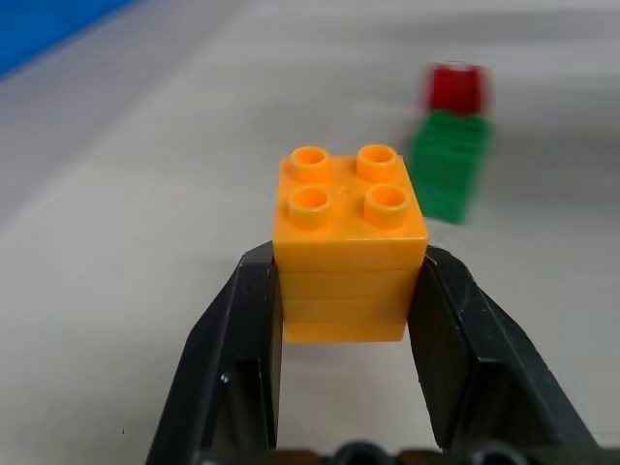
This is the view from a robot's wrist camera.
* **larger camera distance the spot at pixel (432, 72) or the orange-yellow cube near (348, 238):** The spot at pixel (432, 72)
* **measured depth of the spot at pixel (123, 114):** 28.5 cm
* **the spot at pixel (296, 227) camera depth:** 8.2 cm
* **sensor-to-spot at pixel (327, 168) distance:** 9.2 cm
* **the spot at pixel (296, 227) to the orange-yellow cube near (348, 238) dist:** 1.1 cm
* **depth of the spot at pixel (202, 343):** 6.6 cm
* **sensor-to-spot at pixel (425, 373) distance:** 7.9 cm
